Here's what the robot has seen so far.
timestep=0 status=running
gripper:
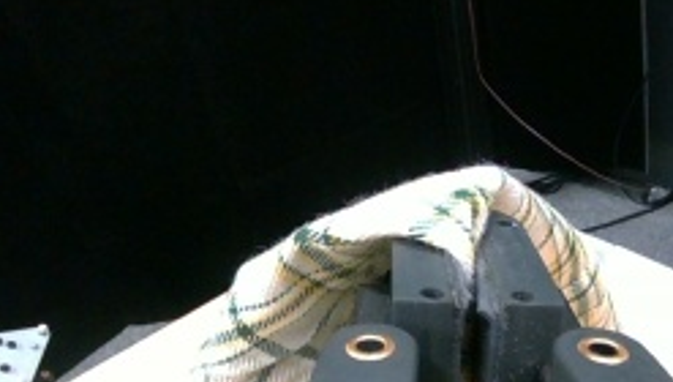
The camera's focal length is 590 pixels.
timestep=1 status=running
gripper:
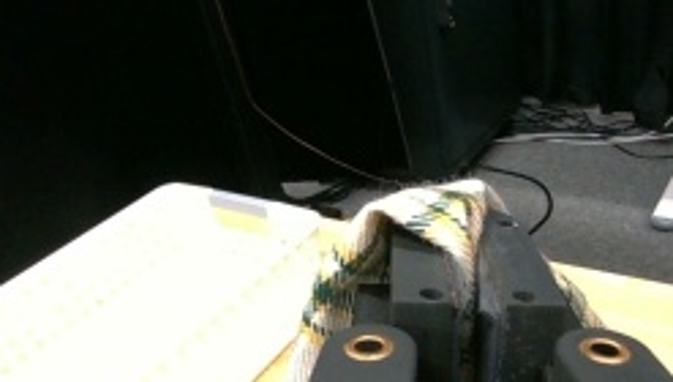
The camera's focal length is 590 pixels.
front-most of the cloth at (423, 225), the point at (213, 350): The cloth at (423, 225)
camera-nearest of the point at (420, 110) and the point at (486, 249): The point at (486, 249)
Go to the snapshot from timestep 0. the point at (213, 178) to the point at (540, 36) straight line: 2.7 ft
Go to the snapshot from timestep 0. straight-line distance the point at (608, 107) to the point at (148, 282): 3.6 ft
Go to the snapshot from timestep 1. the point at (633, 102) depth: 6.3 ft
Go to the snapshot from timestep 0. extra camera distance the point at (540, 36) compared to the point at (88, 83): 1.1 ft
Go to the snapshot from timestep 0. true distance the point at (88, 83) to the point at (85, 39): 0.2 ft
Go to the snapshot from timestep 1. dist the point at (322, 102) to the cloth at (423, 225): 5.2 ft
